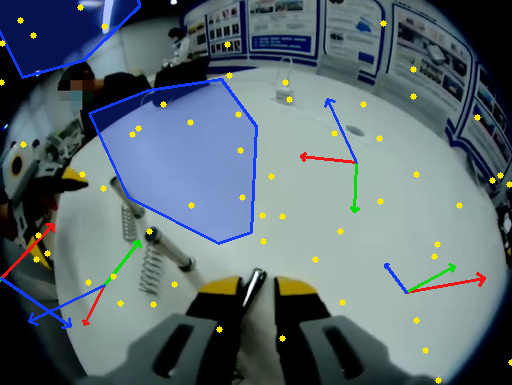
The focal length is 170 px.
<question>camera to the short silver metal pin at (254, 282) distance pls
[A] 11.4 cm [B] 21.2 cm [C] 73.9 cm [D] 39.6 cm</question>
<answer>A</answer>
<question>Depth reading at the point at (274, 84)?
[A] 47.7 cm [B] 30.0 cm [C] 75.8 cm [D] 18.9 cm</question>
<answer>A</answer>
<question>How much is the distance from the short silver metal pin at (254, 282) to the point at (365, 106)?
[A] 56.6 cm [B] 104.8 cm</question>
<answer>A</answer>
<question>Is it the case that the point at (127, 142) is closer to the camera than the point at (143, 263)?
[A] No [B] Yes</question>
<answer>A</answer>
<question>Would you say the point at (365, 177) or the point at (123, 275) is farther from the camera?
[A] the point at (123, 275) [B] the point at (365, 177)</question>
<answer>B</answer>
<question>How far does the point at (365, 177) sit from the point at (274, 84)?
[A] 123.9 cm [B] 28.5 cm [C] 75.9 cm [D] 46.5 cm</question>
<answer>D</answer>
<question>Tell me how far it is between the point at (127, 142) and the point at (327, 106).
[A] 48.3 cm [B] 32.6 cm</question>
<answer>A</answer>
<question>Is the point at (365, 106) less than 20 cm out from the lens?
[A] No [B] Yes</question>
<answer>A</answer>
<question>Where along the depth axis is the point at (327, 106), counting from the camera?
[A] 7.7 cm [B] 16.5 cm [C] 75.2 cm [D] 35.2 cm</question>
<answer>D</answer>
